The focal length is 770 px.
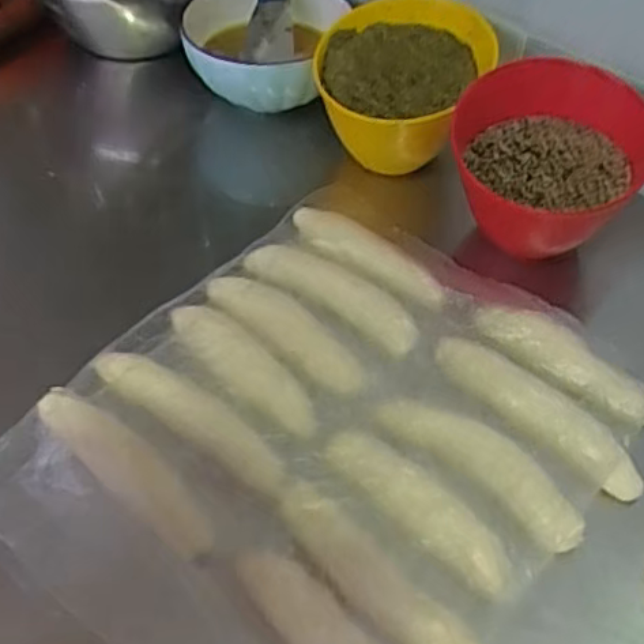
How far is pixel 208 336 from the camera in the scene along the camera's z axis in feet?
1.938

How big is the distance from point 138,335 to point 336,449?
0.184 m

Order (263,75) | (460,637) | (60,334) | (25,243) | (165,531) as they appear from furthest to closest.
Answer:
1. (60,334)
2. (25,243)
3. (263,75)
4. (165,531)
5. (460,637)

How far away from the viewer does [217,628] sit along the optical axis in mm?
457

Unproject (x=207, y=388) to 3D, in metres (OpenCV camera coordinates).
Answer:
(-0.084, 0.049, 0.562)

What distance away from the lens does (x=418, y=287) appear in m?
0.630

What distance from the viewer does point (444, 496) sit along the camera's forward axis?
1.663 ft

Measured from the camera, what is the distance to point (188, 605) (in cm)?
46.7

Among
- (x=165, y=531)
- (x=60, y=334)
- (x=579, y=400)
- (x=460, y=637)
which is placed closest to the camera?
(x=460, y=637)

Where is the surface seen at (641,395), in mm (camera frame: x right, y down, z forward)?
(238, 55, 572)

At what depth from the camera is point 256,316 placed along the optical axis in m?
0.608

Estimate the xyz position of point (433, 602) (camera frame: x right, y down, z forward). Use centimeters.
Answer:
(6.7, 17.0, 46.3)

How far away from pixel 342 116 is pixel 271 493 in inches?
13.94

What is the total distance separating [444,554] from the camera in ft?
1.581

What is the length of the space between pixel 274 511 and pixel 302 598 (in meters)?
0.059

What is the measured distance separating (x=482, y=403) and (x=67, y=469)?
0.978ft

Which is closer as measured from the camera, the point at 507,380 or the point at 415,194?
the point at 507,380

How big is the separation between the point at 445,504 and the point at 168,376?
0.727 ft

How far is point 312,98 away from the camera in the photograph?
80.0 cm

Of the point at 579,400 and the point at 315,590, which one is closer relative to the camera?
the point at 315,590

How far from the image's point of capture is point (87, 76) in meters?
0.874

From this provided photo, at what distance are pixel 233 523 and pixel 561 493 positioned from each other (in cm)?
21.9

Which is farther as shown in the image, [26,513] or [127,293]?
[127,293]
